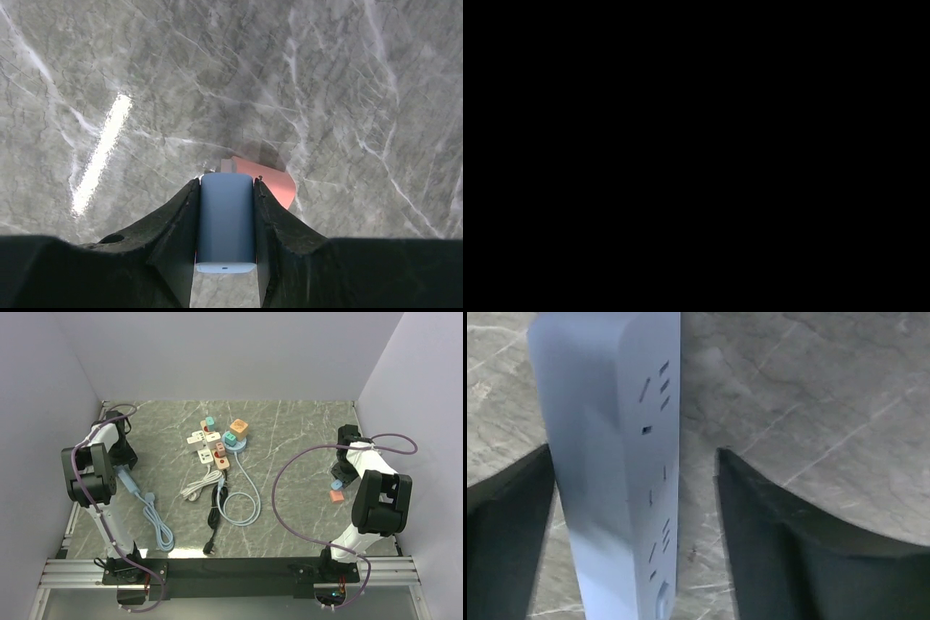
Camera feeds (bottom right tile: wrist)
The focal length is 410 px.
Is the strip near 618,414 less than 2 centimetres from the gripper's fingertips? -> no
